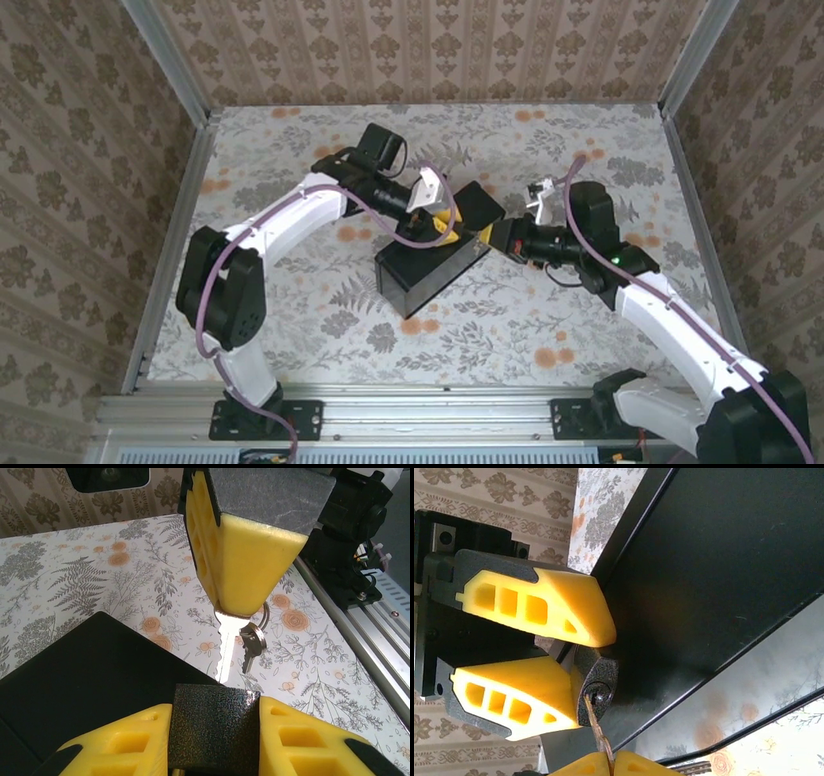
the padlock seen at (603, 686) along-axis distance ahead of gripper: 1.2 in
wrist image vertical delta from the tool axis to the padlock seen at (603, 686): Up 0.4 in
gripper lateral delta to the padlock seen at (603, 686): Left 0.1 in
